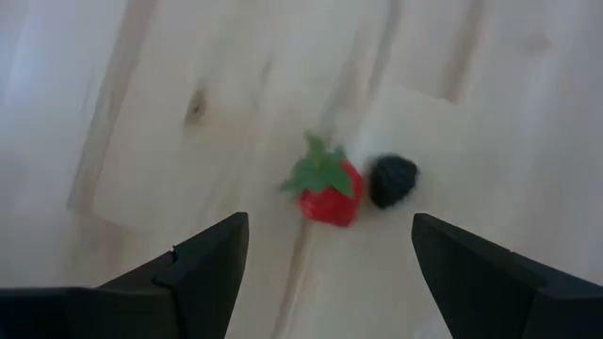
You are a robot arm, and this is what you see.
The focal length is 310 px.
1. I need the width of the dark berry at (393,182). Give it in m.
0.023 meters.
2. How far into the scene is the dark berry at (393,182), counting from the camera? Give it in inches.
5.7 inches.
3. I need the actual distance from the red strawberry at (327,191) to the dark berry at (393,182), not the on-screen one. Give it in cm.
3.2 centimeters.
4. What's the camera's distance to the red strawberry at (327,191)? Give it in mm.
140 millimeters.
